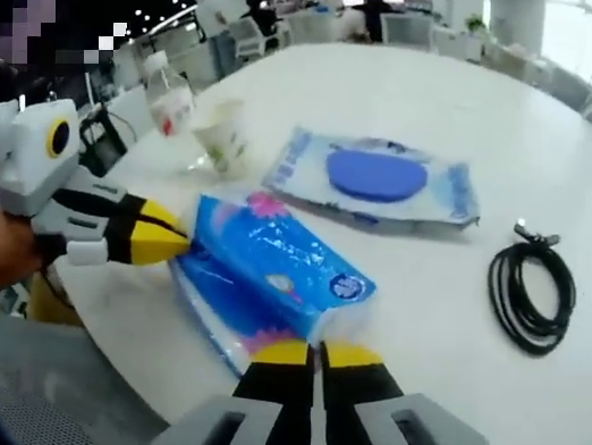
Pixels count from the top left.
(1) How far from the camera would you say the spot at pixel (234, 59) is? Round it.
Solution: approximately 271cm
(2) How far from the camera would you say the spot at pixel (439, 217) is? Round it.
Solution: approximately 18cm
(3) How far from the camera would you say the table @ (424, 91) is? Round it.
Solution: approximately 40cm
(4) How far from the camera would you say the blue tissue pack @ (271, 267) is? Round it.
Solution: approximately 14cm
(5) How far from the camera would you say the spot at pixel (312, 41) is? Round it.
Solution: approximately 196cm
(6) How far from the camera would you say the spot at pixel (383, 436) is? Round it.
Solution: approximately 4cm
